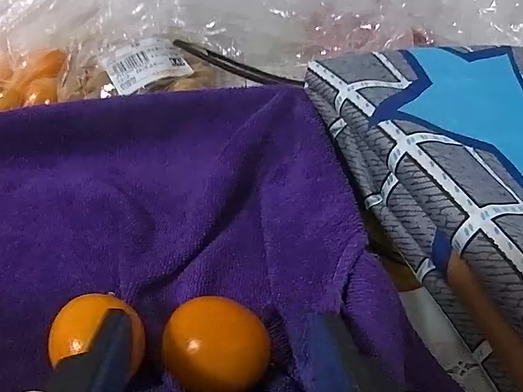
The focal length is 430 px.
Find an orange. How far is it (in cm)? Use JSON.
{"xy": [215, 345], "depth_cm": 12.1}
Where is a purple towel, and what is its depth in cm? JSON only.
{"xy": [153, 200], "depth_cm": 20.6}
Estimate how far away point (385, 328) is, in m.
0.116
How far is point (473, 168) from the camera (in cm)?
14.8
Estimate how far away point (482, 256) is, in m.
0.121
